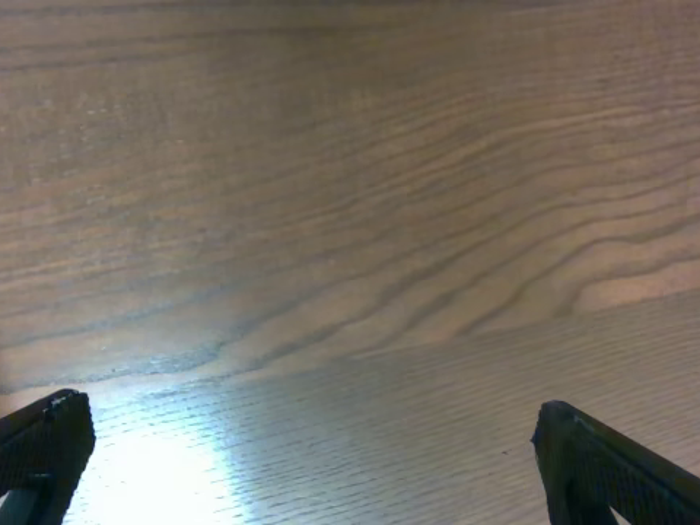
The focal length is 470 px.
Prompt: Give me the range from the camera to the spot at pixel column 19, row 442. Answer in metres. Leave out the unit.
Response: 0.071

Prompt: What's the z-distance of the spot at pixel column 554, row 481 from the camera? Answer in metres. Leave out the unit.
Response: 0.093

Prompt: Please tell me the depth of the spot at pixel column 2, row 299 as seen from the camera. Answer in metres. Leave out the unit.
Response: 0.245

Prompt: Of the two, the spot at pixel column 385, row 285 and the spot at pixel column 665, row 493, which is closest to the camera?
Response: spot at pixel column 665, row 493

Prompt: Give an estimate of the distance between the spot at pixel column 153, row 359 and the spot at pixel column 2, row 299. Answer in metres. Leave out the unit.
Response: 0.089

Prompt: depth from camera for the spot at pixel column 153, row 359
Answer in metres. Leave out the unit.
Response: 0.264

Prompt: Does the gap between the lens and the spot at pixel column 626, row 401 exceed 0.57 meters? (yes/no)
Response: No.

